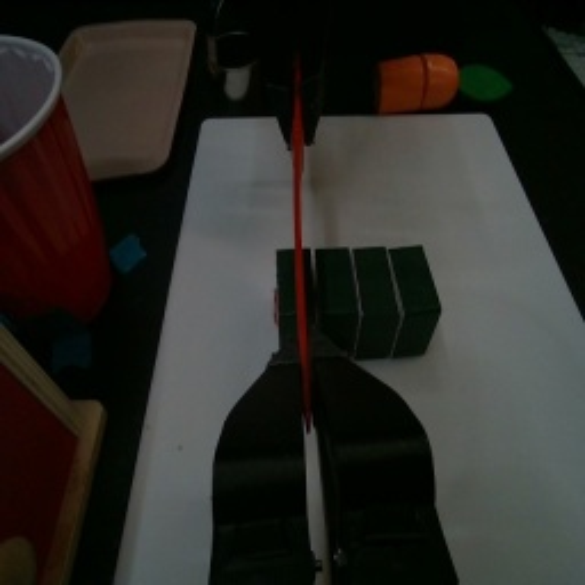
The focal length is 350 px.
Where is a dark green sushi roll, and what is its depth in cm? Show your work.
Position in the image: (353, 305)
Edges: (318, 301), (355, 301)
Apparent size = 355 - 318 = 37 px
Physical size ~ 1.7 cm
Distance = focal length * physical size / apparent size = 350 * 1.7 / 37 = 16.1 cm
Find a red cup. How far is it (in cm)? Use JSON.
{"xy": [35, 186], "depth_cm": 14.9}
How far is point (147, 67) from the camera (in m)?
0.340
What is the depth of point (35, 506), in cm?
14.1
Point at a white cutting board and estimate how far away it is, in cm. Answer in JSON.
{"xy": [455, 460], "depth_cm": 16.5}
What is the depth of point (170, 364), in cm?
19.1
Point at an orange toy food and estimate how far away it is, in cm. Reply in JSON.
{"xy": [419, 81], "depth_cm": 27.8}
